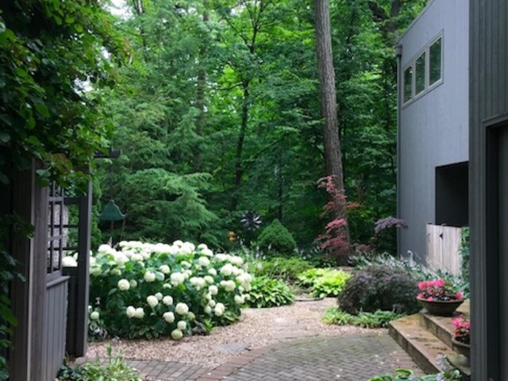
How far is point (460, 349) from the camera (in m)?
4.70
